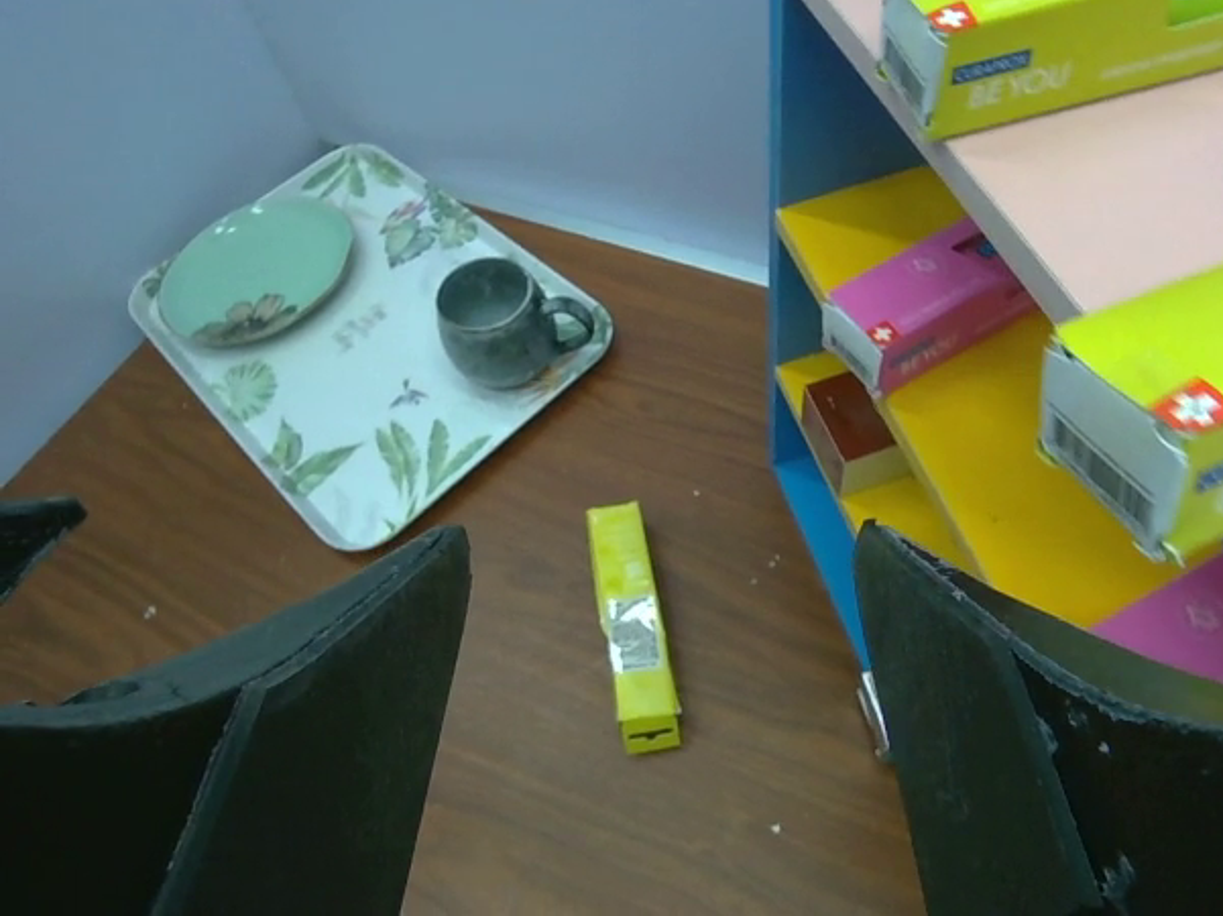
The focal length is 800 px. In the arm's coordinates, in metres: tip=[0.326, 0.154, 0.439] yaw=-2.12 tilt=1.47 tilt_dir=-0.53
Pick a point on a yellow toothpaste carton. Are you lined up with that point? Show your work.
Yellow toothpaste carton: pixel (1173, 385)
Going straight down, the gripper lands at: (741, 843)
Error right in the image ≈ 0.090 m
Error up in the image ≈ 0.014 m
Image right, in the arm's axes = (cos(yaw), sin(yaw)) = (cos(-2.12), sin(-2.12)) = (-0.522, -0.853)
Image up, in the arm's axes = (-sin(yaw), cos(yaw)) = (0.853, -0.522)
Move = error right · image right + error up · image up = 0.090 · (-0.522, -0.853) + 0.014 · (0.853, -0.522) = (-0.035, -0.084) m
New position = tip + move = (0.326, 0.154) + (-0.035, -0.084) = (0.291, 0.070) m
Length of the move = √((-0.035)² + (-0.084)²) = 0.091 m
Lined up (within 0.02 m)? 0.091 ≥ 0.02, so no
